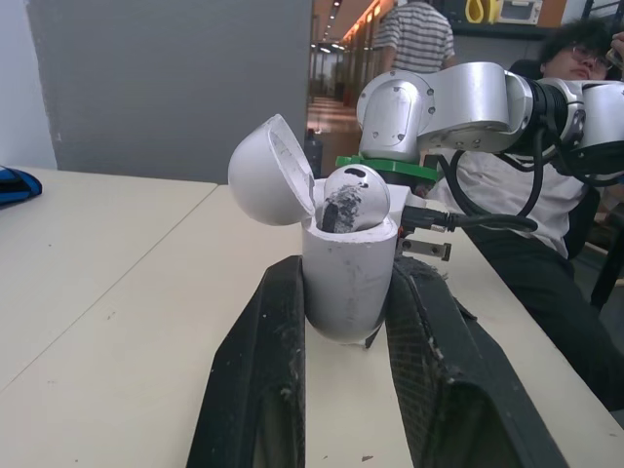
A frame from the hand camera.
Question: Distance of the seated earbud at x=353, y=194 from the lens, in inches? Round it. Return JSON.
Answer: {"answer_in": 3}

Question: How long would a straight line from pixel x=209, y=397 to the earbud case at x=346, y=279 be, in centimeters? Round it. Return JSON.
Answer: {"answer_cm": 3}

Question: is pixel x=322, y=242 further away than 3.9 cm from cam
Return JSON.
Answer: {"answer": true}

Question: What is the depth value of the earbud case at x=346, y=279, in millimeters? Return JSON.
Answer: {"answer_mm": 77}

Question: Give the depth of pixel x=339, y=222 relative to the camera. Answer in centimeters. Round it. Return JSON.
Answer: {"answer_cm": 8}

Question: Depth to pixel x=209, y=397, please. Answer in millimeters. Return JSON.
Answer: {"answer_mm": 59}

